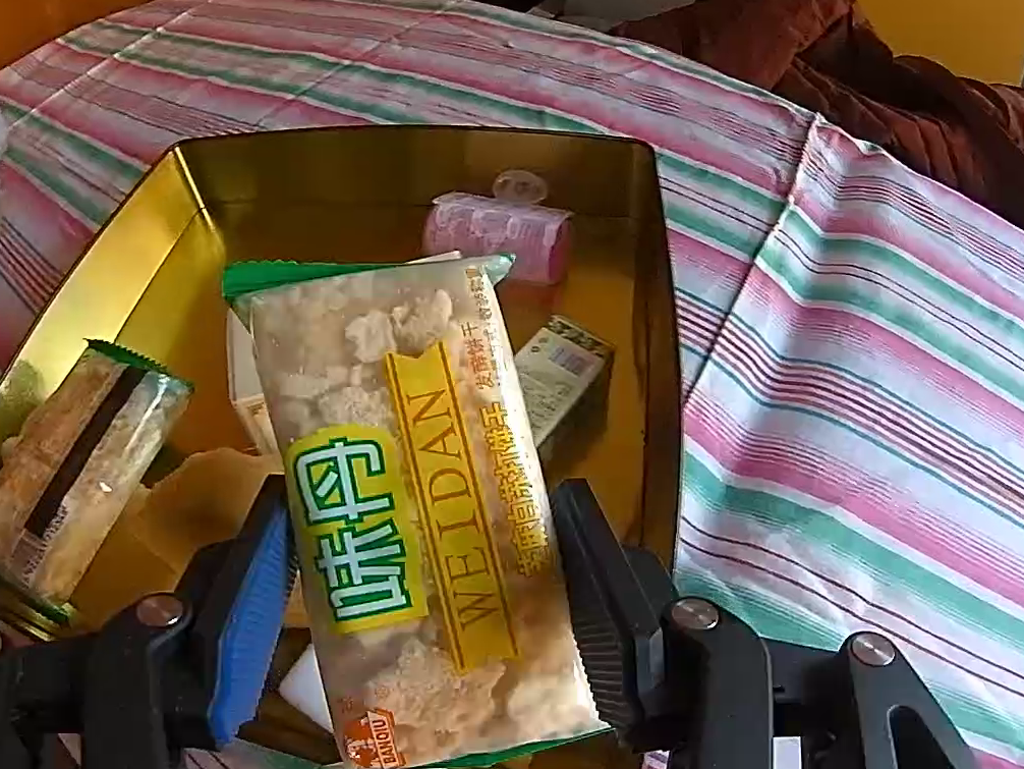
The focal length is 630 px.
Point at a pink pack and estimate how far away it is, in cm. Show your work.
Location: (499, 230)
Endpoints: (434, 199), (569, 240)
Span in the image = √((569 - 434)² + (240 - 199)²) = 141 px
Physical span ≈ 6.6 cm
Distance = focal length · physical span / span in the image = 630 · 6.6 / 141 = 29.5 cm
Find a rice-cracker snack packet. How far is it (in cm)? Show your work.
Location: (417, 490)
Endpoints: (293, 523), (540, 474)
Span in the image = √((540 - 293)² + (523 - 474)²) = 252 px
Physical span ≈ 4.4 cm
Distance = focal length · physical span / span in the image = 630 · 4.4 / 252 = 11.0 cm
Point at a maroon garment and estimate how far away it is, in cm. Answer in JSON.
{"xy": [936, 103], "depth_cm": 38.0}
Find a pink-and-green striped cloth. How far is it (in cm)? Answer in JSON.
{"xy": [886, 327], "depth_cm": 25.5}
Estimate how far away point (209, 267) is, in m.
0.34
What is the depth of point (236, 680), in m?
0.07
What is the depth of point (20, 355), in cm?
24.5
